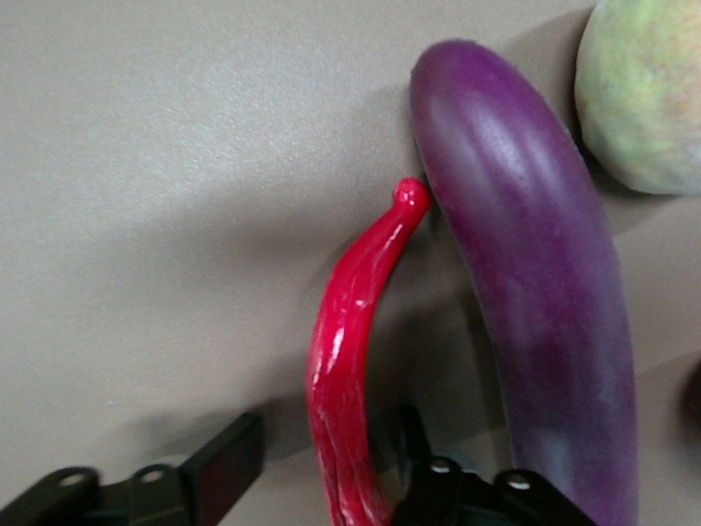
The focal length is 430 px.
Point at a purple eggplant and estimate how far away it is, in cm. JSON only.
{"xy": [507, 174], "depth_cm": 10.6}
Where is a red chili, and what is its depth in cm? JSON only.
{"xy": [336, 361], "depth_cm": 12.1}
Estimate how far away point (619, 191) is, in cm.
14.5
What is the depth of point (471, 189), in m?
0.11
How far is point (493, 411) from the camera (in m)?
0.15
